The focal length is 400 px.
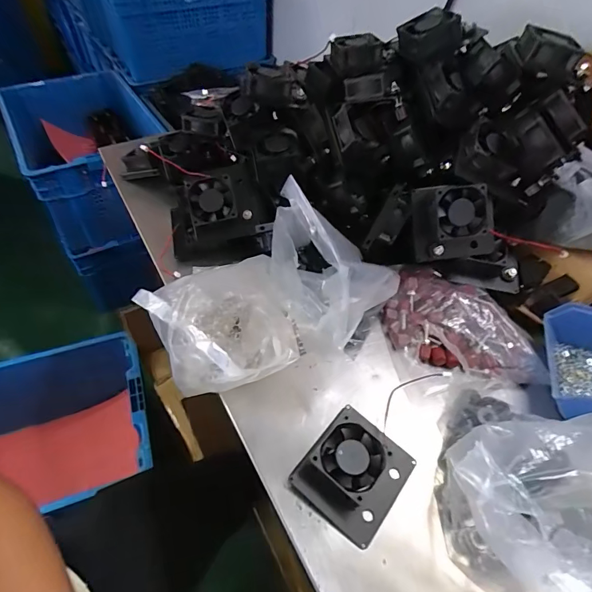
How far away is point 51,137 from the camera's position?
1683 millimetres

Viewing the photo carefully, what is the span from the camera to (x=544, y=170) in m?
0.473

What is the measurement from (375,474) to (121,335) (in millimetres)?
894

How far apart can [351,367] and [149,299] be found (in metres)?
0.241

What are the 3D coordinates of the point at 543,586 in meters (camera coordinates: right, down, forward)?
(0.155, 0.181, 0.248)

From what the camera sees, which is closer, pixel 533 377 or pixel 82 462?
pixel 533 377

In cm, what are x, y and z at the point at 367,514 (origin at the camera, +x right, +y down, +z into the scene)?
(6.5, 19.9, 36.2)

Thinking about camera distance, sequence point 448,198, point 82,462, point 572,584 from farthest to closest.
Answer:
point 82,462 > point 448,198 > point 572,584

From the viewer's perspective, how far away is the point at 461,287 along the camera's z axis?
49.7cm

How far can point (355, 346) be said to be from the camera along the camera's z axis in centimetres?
47.6

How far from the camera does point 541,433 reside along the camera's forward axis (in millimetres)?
270

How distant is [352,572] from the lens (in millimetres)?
334

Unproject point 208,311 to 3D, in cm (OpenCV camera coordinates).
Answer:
(-10.6, 1.8, 48.0)

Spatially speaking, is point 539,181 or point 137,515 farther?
point 137,515

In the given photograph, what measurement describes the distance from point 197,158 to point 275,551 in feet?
2.712

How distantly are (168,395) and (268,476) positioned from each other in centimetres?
67.1

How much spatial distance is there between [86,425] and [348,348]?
109.3 cm

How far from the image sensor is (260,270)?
47.4cm

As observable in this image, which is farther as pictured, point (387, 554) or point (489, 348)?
point (489, 348)

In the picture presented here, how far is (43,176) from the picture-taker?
110.0cm

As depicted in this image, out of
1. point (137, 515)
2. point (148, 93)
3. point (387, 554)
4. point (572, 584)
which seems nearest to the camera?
point (572, 584)

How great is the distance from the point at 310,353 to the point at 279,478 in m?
0.142

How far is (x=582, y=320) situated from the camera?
1.515 feet
